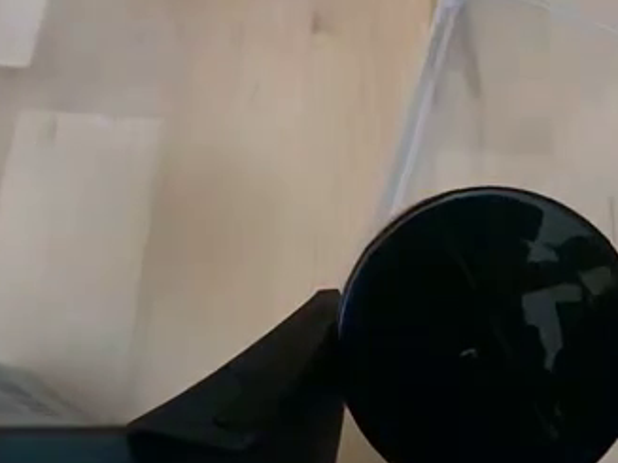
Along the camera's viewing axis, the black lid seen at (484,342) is 0.084 m out.
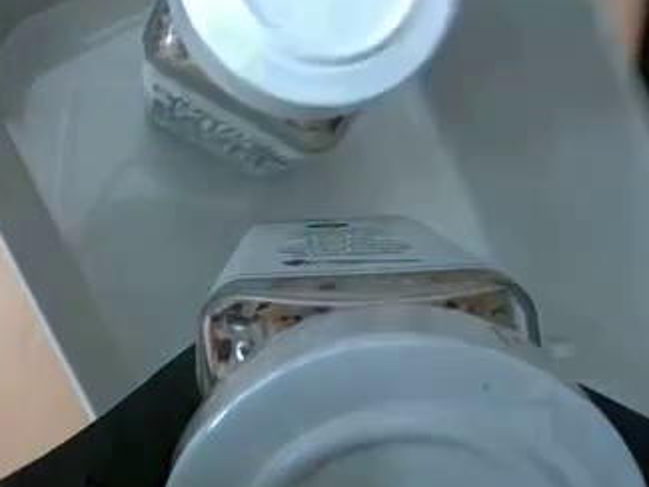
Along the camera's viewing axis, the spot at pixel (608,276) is 0.173 m out.
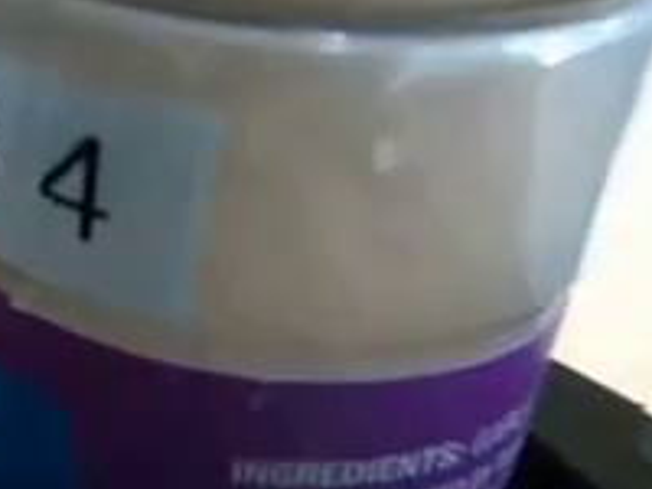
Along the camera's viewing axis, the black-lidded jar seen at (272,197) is 0.053 m out.
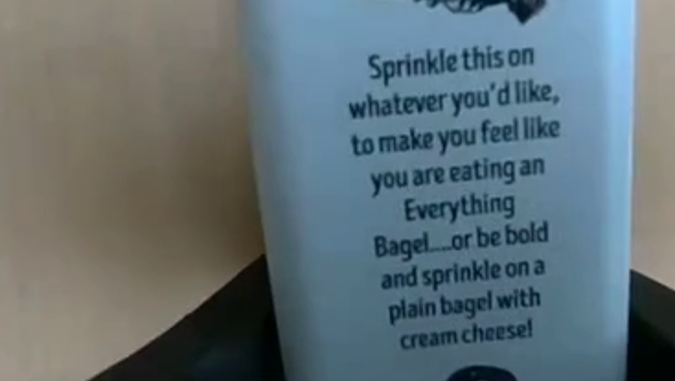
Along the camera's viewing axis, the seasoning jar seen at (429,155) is 0.063 m out.
